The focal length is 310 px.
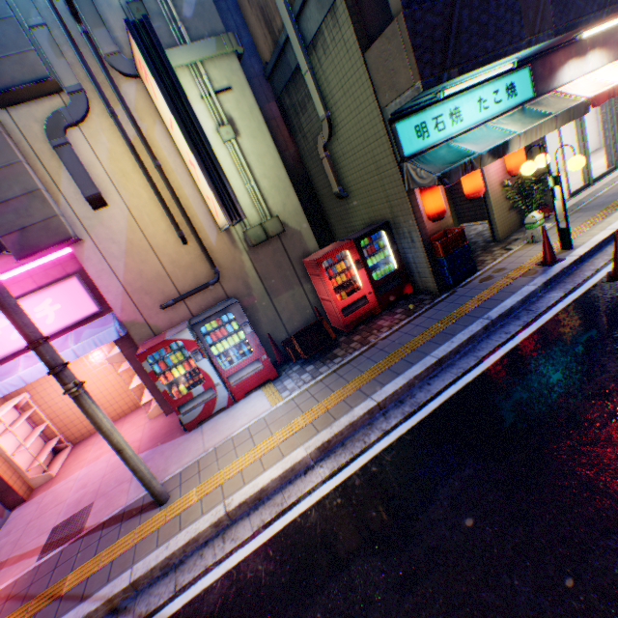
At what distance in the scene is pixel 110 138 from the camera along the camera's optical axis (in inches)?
248

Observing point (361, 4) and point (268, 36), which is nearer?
point (361, 4)

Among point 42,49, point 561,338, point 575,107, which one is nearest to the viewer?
point 561,338

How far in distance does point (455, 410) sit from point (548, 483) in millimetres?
1418

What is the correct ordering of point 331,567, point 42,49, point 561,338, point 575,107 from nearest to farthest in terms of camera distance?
point 331,567
point 561,338
point 42,49
point 575,107

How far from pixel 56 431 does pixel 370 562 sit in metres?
9.63

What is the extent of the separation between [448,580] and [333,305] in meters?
5.64

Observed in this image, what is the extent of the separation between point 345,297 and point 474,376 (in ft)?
11.8

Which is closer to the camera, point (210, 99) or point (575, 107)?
point (210, 99)

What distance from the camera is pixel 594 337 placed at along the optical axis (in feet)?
15.3

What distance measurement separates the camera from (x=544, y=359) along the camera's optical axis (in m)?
4.70

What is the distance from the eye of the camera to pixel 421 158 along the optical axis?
6812 mm

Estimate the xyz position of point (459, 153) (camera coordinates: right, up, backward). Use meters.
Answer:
(3.31, 3.44, -6.81)

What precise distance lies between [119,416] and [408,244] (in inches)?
383

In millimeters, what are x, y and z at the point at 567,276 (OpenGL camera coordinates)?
(5345, 669, -6395)

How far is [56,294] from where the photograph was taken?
21.8ft

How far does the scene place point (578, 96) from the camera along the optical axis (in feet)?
25.4

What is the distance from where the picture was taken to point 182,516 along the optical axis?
4.66 metres

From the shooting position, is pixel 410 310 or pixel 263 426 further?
pixel 410 310

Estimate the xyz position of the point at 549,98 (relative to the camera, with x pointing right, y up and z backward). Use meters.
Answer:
(6.19, 5.40, -7.95)

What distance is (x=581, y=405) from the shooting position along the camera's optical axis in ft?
12.5

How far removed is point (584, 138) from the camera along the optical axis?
966 cm

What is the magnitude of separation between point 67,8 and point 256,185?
4.51m
